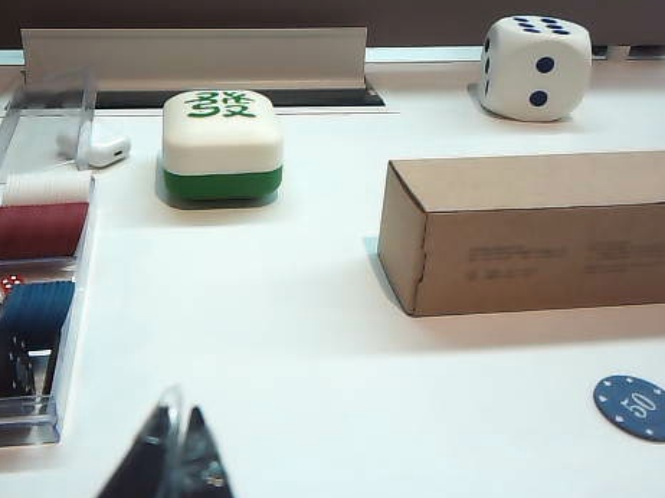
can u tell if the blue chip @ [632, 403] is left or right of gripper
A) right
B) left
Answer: A)
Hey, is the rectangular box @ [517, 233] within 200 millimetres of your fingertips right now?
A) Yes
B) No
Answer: B)
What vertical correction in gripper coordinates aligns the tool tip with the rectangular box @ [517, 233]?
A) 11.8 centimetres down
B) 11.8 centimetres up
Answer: A)
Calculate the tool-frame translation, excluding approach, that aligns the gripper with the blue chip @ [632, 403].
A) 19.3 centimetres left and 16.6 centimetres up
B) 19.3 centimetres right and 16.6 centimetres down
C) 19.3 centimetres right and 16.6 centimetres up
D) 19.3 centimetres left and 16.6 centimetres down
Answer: B)
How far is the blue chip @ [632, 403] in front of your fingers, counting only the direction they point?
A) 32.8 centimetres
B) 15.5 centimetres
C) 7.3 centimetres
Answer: B)
